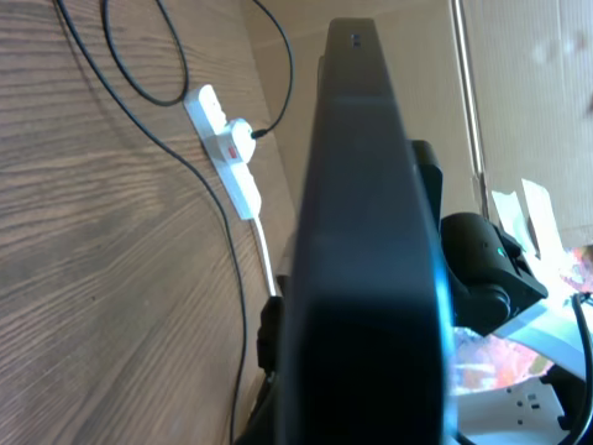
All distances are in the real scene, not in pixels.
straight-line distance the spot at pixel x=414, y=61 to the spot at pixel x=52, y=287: 0.781 metres
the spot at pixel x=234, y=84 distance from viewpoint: 0.733 metres
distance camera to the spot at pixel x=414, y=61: 0.825 metres
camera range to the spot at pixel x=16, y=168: 0.280 metres
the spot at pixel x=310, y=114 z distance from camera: 0.903 metres
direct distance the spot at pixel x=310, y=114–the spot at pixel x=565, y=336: 0.721 metres
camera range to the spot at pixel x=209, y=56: 0.650 metres
